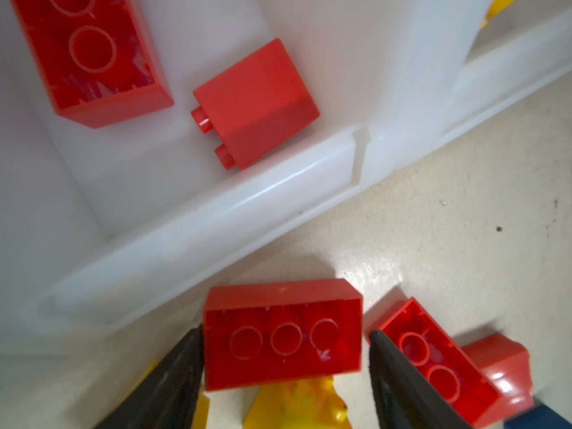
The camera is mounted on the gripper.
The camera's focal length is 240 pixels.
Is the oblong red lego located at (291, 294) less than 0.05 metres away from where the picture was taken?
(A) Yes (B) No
(B)
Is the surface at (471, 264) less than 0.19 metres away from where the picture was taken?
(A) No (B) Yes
(B)
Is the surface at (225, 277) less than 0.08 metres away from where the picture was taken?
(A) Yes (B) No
(B)
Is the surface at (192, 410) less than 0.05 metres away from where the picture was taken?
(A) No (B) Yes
(A)
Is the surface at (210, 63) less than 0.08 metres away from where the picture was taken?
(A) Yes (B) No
(B)
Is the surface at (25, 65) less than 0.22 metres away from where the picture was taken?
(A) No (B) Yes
(B)
